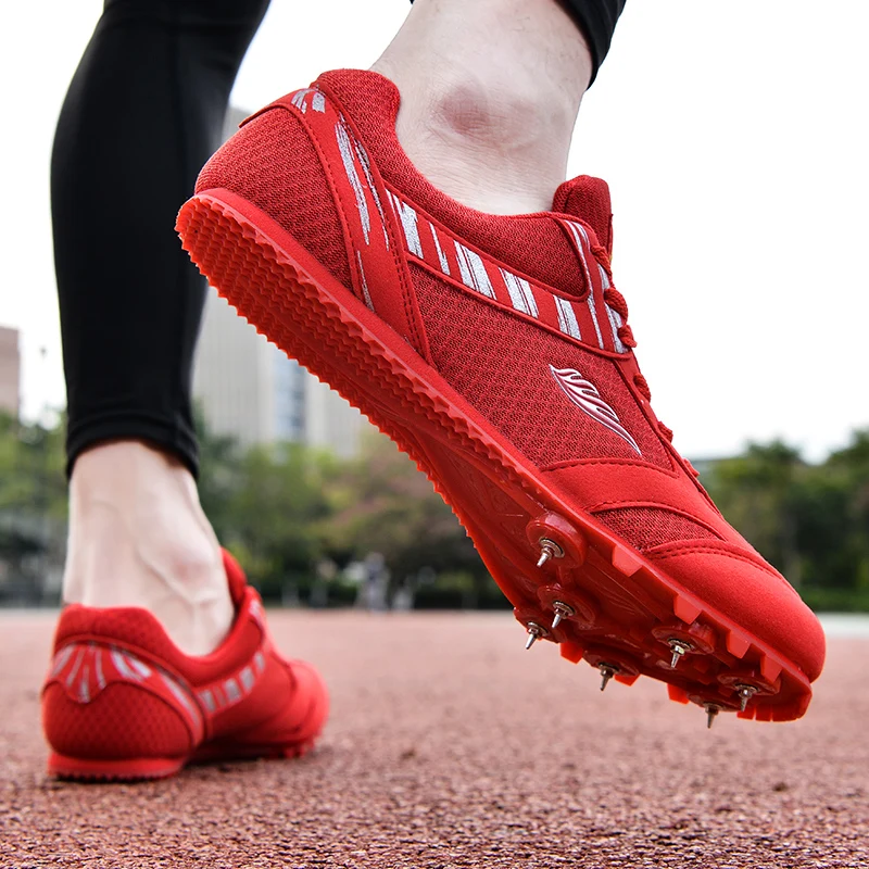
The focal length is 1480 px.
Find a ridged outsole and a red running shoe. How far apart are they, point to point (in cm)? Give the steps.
Ridged outsole: at (489, 481), depth ≈ 47.3 cm
Red running shoe: at (499, 392), depth ≈ 48.4 cm
Offset across the image ≈ 2.9 cm
Depth offset = 48.4 - 47.3 = 1.1 cm
Straight-line distance = sqrt(offset across the image^2 + depth offset^2) = sqrt(2.9^2 + 1.1^2) = 3.1 cm
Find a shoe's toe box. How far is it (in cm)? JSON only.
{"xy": [747, 596], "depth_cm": 46.0}
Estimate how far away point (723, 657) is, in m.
0.457
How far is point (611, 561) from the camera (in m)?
0.458
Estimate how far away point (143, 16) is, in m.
0.574
